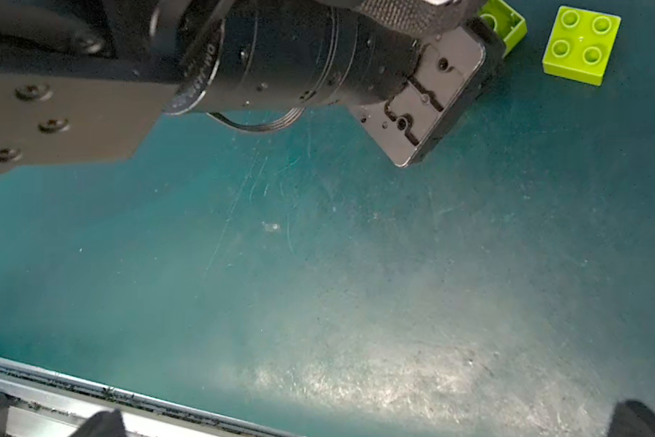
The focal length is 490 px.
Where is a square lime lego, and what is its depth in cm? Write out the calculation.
Pixel: (581, 45)
Endpoints: (550, 35), (610, 53)
Apparent span = √((610 - 550)² + (53 - 35)²) = 63 px
Actual span ≈ 3.3 cm
Depth = focal length × actual span / apparent span = 490 × 3.3 / 63 = 25.7 cm
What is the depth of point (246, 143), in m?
0.366
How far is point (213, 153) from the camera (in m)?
0.377
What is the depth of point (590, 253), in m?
0.270
